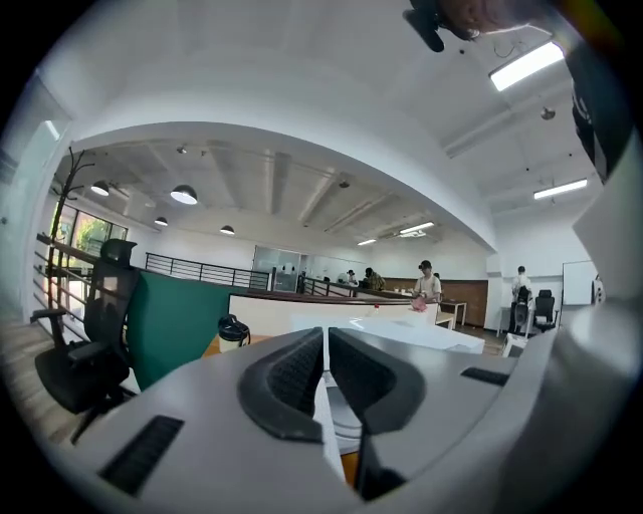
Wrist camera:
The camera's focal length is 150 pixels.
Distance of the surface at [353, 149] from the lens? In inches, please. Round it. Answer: Looks like 46 in.
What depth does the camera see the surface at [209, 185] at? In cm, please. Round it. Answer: It's 386 cm away.
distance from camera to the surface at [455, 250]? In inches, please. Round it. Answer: About 148 in from the camera.
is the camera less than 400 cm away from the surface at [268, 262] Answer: no
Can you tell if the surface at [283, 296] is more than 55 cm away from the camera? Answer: yes
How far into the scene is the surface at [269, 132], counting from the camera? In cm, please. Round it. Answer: Looks like 93 cm.
